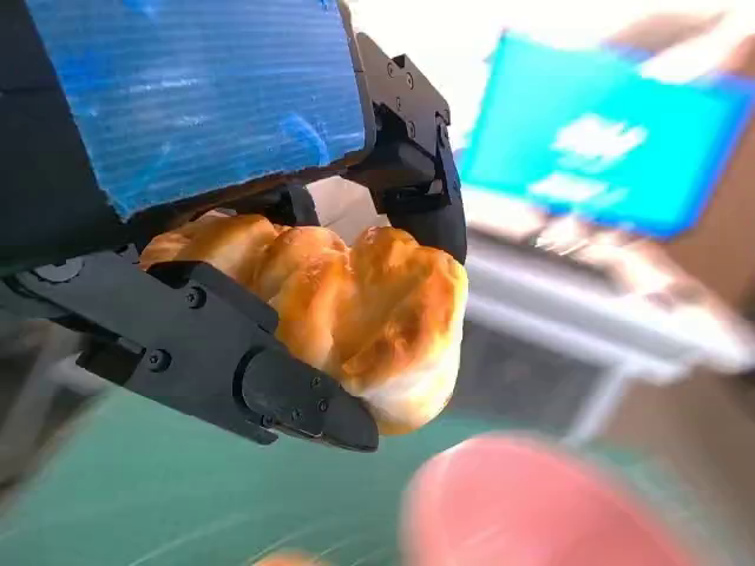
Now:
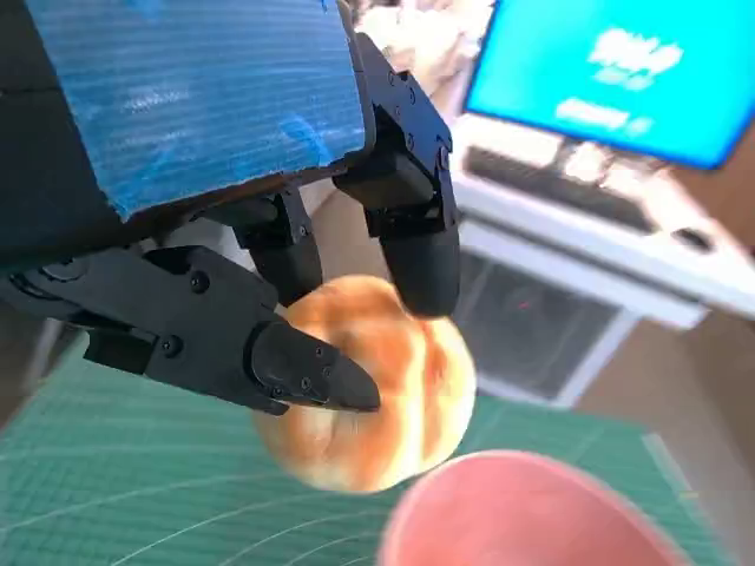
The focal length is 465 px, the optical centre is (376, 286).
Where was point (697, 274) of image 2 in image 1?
[678, 328]
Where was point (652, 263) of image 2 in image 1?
[636, 317]
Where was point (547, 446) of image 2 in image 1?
hidden
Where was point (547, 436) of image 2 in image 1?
hidden
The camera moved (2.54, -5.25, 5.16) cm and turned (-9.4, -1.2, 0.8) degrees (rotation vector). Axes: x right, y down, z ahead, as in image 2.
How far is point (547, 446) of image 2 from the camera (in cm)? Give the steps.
In image 1: hidden, so can't triangulate
Depth: about 46.0 cm
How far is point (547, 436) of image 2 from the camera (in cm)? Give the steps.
In image 1: hidden, so can't triangulate
Depth: about 47.1 cm
